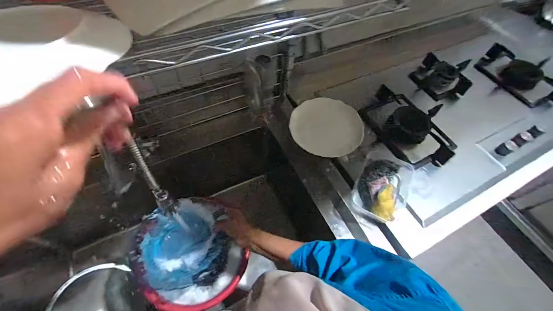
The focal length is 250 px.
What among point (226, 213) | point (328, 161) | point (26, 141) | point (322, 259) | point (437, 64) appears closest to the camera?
point (26, 141)

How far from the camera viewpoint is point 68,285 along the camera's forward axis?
0.68 metres

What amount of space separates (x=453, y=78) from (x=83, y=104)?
0.99 meters

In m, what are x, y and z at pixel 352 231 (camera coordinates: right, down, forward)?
(0.181, 0.182, 0.599)

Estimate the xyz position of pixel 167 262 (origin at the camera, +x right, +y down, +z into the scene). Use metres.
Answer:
(-0.237, 0.231, 0.543)

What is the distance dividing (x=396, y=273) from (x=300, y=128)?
17.77 inches

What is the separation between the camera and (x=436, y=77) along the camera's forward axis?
843mm

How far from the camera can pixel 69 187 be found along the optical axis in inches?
5.98

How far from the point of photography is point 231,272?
0.64 m

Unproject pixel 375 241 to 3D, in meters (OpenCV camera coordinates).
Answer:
(0.230, 0.200, 0.583)

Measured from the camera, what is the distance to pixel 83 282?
71.0 centimetres

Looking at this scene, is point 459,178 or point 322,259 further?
point 459,178

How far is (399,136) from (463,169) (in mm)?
809

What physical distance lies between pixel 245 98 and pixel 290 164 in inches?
8.75

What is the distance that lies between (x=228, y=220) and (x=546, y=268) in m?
1.76

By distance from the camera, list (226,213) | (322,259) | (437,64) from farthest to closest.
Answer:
(437,64), (226,213), (322,259)

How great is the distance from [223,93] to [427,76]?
0.70 m

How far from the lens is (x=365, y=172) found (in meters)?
0.62

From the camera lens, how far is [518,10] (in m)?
1.53

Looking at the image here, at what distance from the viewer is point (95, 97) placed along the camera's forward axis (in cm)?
14.3

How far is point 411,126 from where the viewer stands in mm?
704

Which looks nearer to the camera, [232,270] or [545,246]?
[232,270]

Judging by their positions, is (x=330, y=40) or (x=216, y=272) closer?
(x=216, y=272)
